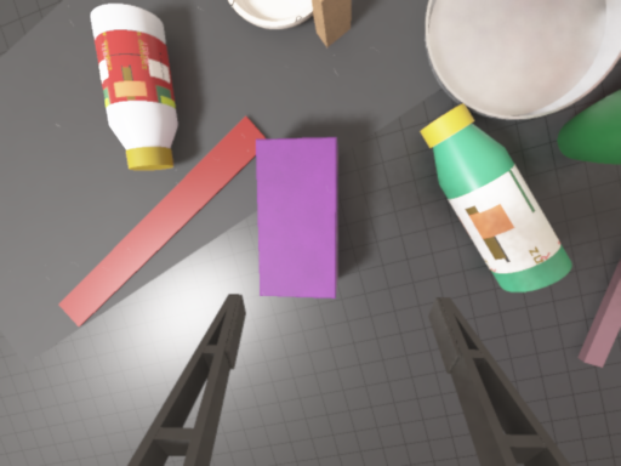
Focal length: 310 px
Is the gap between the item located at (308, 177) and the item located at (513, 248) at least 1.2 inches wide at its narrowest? yes
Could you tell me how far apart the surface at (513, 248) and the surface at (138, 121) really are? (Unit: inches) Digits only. 10.0
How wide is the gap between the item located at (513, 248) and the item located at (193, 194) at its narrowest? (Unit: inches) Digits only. 4.3
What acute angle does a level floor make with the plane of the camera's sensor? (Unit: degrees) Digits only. 10
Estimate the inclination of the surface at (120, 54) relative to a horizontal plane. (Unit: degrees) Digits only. 12
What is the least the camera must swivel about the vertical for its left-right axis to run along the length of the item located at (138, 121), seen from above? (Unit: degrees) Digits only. 84
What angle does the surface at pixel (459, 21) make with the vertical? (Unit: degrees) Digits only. 90
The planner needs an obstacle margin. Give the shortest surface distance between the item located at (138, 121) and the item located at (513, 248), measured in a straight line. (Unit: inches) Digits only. 6.8
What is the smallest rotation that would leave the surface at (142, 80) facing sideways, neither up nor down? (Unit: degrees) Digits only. 51
